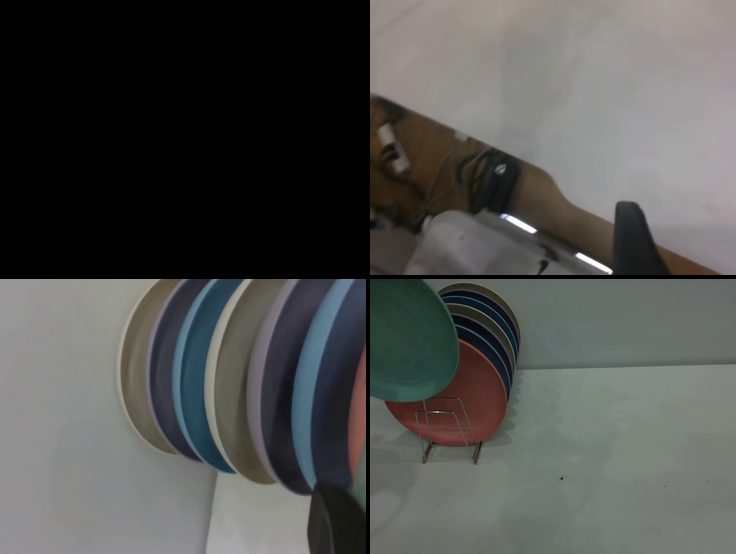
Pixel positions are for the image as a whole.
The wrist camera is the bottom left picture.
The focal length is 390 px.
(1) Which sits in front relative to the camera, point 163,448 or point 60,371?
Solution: point 60,371
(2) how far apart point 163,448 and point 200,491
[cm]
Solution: 10.1
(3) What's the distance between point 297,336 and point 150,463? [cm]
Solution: 21.8
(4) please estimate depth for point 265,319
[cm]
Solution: 27.3
